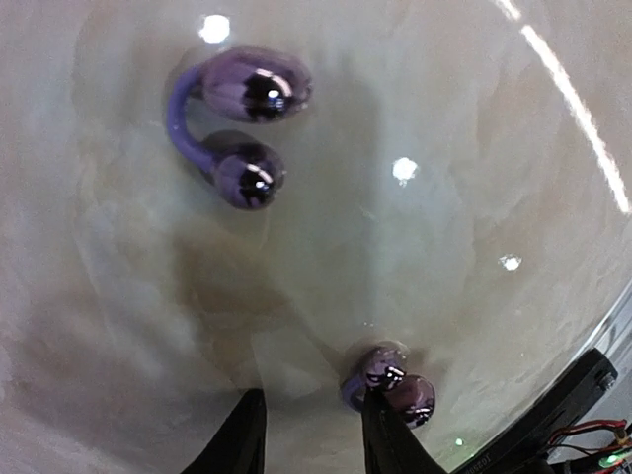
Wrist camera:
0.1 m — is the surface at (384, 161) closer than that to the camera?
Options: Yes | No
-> Yes
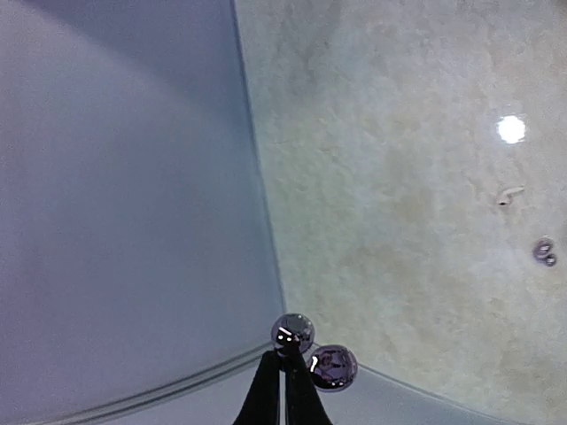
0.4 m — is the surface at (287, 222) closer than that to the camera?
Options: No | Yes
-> No
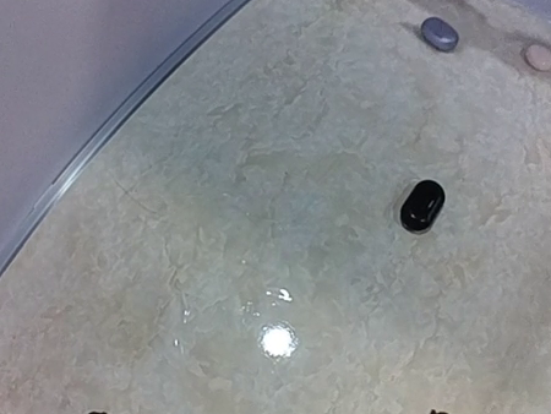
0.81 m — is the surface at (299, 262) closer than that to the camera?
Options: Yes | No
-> Yes
